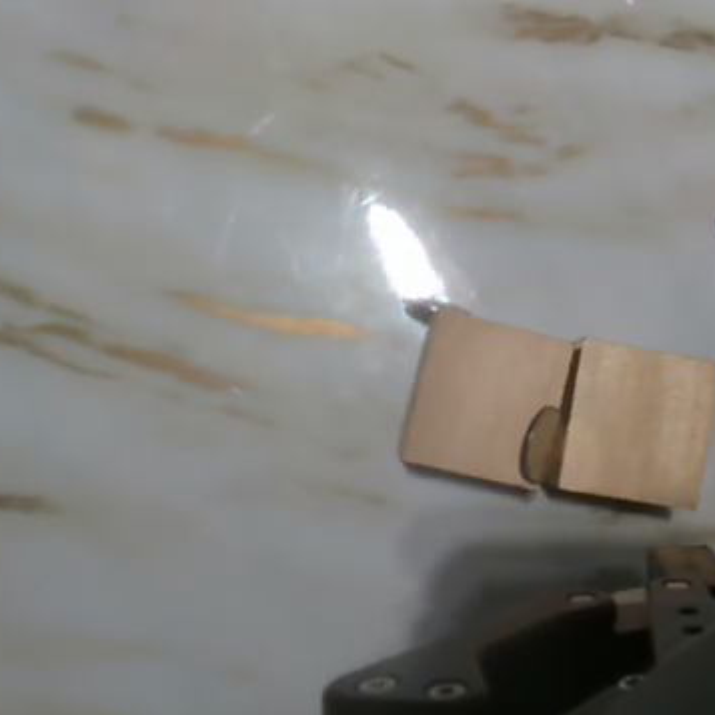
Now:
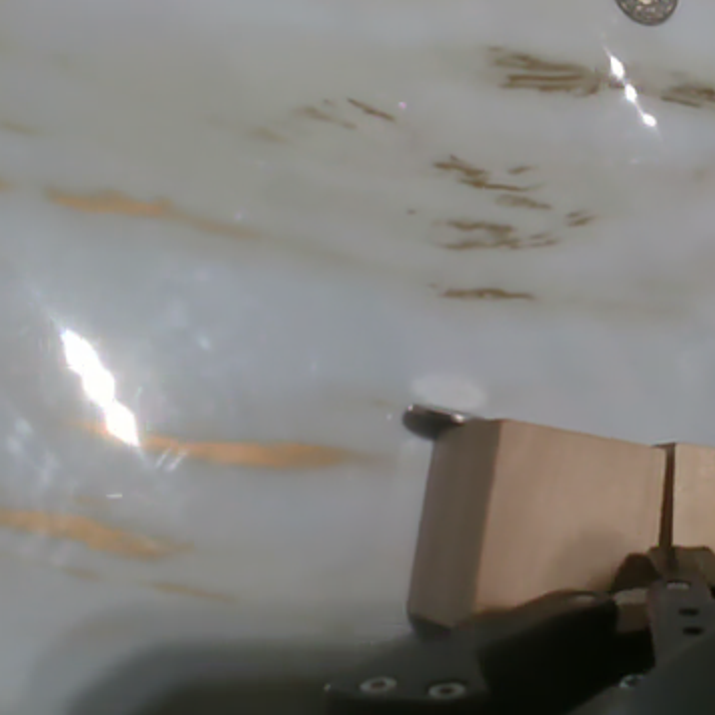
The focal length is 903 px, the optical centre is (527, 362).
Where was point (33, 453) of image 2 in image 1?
[145, 313]
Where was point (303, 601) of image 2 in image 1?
[321, 433]
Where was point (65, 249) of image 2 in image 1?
[170, 173]
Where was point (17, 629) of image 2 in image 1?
[131, 428]
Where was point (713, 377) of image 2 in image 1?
[681, 290]
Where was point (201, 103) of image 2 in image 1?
[268, 63]
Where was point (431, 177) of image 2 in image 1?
[443, 117]
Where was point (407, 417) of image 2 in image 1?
[409, 307]
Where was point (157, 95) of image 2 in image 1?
[237, 58]
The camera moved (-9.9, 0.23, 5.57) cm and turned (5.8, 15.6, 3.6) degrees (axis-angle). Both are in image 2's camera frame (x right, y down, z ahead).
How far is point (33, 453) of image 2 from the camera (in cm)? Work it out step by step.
In image 1: (145, 313)
Lens distortion: small
With the camera's turn undone = (145, 313) rotated by (-5.8, -15.6, -3.6) degrees = (-192, 442)
Shift in x = -192 - 33 = -225 px
Pixels from centre = -192 - 527 = -719 px
Depth = (focal length * move right - pixels from centre * move ahead) / shift = (903 * (-9.9) - (-719) * 5.57) / (-225) = (-8939.7 - (-4004.83)) / (-225) = -4934.87 / (-225) = 21.9 cm
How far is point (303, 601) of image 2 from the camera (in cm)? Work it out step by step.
In image 1: (321, 433)
Lens distortion: small
With the camera's turn undone = (321, 433) rotated by (-5.8, -15.6, -3.6) degrees = (41, 562)
Shift in x = 41 - 303 = -262 px
Pixels from centre = 41 - 527 = -486 px
Depth = (focal length * move right - pixels from centre * move ahead) / shift = (903 * (-9.9) - (-486) * 5.57) / (-262) = (-8939.7 - (-2707.02)) / (-262) = -6232.68 / (-262) = 23.8 cm
